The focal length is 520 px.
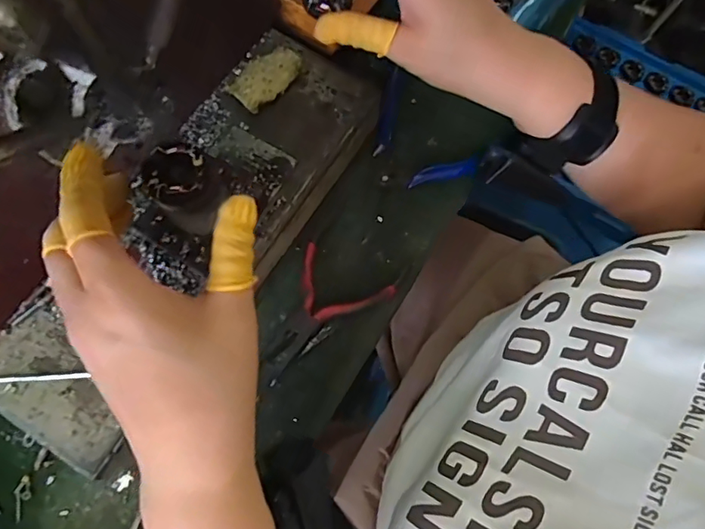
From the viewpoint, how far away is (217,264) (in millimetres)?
230

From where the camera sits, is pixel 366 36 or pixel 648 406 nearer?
pixel 648 406

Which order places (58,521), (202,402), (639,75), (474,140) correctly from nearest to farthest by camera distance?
(202,402) → (58,521) → (474,140) → (639,75)

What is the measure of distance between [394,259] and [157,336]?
0.200 m

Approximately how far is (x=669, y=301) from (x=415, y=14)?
19.9 cm

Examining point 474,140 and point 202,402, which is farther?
point 474,140

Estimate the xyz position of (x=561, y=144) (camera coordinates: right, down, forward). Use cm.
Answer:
(13.8, -7.9, 34.0)

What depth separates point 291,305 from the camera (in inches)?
14.21

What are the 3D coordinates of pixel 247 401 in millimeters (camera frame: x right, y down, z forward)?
(-45, 59, 222)

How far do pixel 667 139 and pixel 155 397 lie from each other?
34.3cm

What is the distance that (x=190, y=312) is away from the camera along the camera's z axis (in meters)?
0.217

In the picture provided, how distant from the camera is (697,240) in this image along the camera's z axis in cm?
24.7

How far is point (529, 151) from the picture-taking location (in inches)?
13.77

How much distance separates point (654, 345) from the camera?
0.234 m

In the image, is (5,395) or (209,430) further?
(5,395)

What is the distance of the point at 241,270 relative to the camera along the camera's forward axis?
232 mm

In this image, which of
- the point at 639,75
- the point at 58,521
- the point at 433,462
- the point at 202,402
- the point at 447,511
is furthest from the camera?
the point at 639,75

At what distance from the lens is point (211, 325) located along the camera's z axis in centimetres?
21.8

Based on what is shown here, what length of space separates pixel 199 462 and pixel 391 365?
40.8 centimetres

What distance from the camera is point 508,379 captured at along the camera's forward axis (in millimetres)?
282

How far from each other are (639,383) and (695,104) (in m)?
0.680

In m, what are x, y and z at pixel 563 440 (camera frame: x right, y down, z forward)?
(0.098, 0.081, 0.239)

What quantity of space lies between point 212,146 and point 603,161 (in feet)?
0.845
